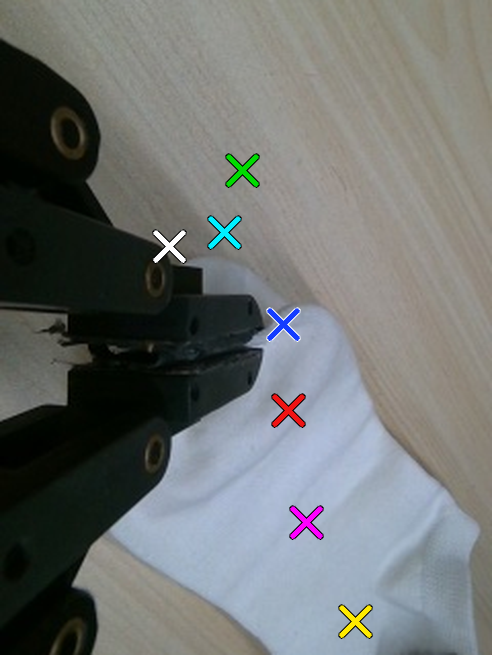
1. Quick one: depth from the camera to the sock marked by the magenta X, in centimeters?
15.1
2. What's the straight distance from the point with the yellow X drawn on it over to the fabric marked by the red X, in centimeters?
10.4
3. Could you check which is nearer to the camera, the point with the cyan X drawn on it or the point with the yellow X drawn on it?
point with the cyan X drawn on it
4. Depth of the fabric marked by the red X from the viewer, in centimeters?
11.7
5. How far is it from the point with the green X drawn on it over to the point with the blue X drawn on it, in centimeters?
4.8
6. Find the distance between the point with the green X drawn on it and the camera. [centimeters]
12.4
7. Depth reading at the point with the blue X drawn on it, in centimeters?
10.8
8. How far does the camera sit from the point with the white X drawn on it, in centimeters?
12.0
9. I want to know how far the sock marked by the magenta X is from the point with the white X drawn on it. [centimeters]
10.1
